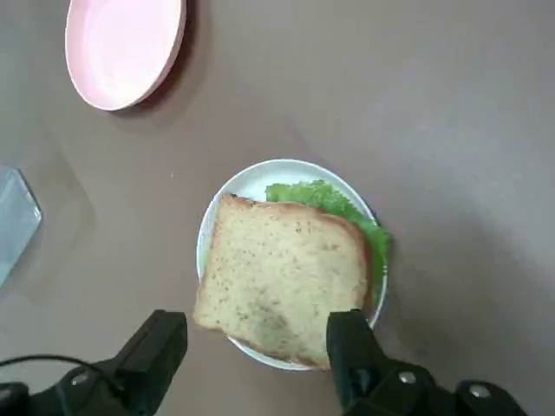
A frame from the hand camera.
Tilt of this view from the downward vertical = 28 degrees
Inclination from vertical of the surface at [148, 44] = 89 degrees
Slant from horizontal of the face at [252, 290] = 7 degrees
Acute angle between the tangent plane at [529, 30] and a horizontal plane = 0 degrees
